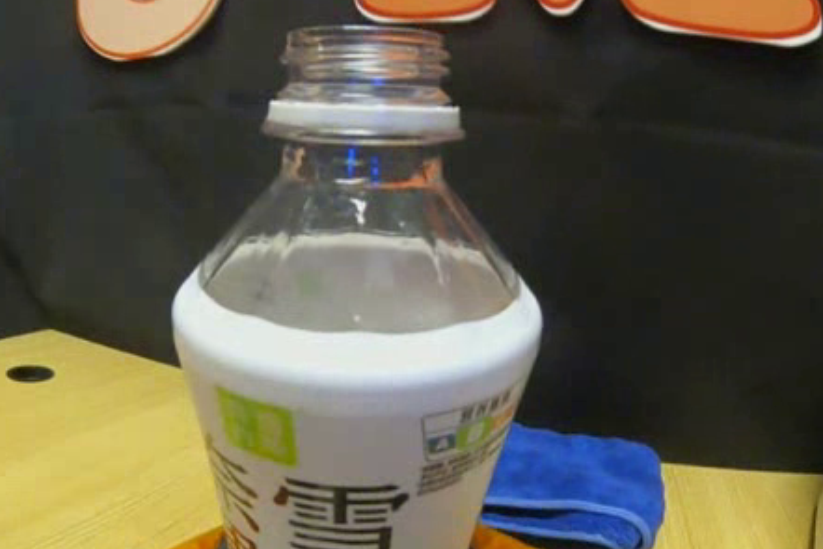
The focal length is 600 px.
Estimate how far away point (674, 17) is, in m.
0.327
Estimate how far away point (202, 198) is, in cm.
56.7
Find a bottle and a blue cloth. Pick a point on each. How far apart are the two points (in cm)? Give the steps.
Bottle: pixel (354, 302), depth ~ 8.0 cm
Blue cloth: pixel (578, 482), depth ~ 34.9 cm
Gap in the image plane ~ 21.8 cm
Depth gap = 34.9 - 8.0 = 26.9 cm
Distance = sqrt(gap in the image plane**2 + depth gap**2) = sqrt(21.8**2 + 26.9**2) = 34.6 cm
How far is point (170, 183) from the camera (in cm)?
58.4
